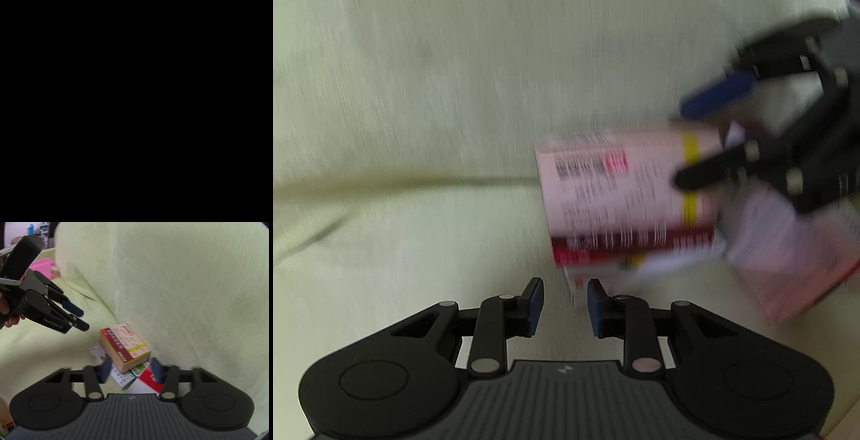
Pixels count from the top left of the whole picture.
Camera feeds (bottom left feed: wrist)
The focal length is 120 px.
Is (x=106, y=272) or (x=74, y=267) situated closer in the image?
(x=106, y=272)

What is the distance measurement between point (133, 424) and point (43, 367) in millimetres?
339

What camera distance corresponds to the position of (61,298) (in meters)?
0.215

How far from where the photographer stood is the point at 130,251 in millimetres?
244

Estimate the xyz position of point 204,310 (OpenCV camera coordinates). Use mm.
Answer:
(106, -28, 163)

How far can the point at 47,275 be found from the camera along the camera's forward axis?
0.584 meters

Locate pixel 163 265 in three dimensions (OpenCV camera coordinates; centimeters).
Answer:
(5.5, -11.1, 19.2)

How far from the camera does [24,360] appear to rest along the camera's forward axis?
26.4 cm

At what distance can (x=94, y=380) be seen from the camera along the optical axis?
0.235 feet

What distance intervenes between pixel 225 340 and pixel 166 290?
0.414 ft

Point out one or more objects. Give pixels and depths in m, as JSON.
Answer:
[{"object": "pink container", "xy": [43, 267], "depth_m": 0.522}]

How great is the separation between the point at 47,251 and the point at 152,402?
125.4cm

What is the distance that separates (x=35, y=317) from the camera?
124mm

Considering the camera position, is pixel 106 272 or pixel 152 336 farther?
pixel 106 272

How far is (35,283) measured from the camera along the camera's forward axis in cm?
14.1

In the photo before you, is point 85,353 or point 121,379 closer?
point 121,379

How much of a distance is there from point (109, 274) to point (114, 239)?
0.349 ft

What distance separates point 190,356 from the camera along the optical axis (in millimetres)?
206
